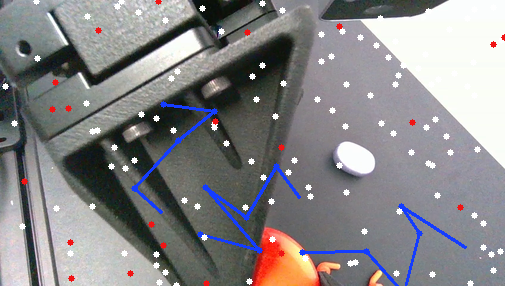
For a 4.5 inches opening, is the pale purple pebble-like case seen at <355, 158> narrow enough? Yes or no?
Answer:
Yes
